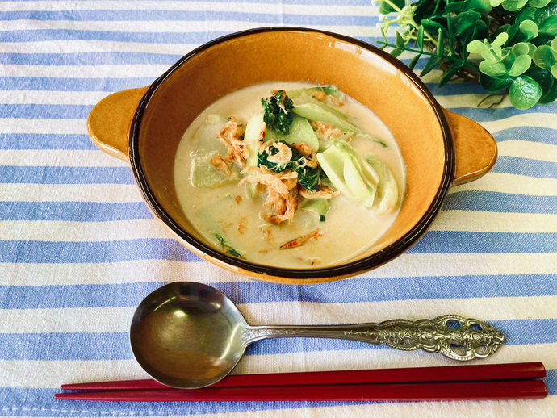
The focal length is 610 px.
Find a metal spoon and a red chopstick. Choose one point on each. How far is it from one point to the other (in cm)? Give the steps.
Metal spoon: at (224, 333), depth ≈ 28.6 cm
Red chopstick: at (345, 386), depth ≈ 27.5 cm
Offset across the image ≈ 6.0 cm
Depth offset = 28.6 - 27.5 = 1.1 cm
Distance = √(offset across the image² + depth offset²) = √(6.0² + 1.1²) = 6.1 cm
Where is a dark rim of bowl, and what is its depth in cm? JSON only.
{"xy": [284, 271], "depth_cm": 26.2}
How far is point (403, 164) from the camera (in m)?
0.356
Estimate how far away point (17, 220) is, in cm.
32.6
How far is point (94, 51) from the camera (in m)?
0.410
